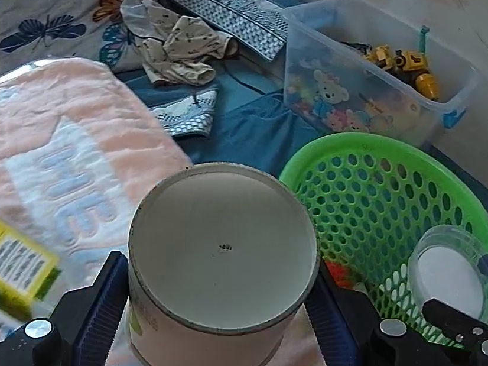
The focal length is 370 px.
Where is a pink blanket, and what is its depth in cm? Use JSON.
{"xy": [57, 146], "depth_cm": 35.4}
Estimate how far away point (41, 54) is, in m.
0.921
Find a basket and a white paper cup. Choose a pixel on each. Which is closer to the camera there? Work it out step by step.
Basket: pixel (372, 194), depth ≈ 42.5 cm
White paper cup: pixel (221, 243), depth ≈ 9.6 cm
Compare the depths: 9.6 < 42.5
Closer: white paper cup
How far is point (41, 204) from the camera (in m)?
0.301
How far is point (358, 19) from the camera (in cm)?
90.3
